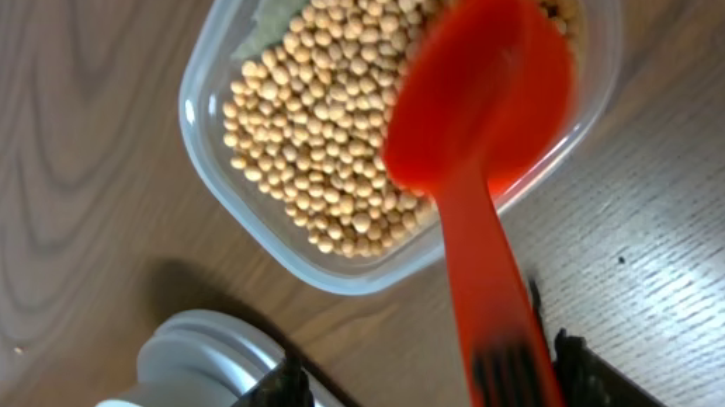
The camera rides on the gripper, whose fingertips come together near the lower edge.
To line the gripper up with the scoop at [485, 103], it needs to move two centimetres right.
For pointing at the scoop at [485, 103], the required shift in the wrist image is up.
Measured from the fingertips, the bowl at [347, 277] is ten centimetres away.
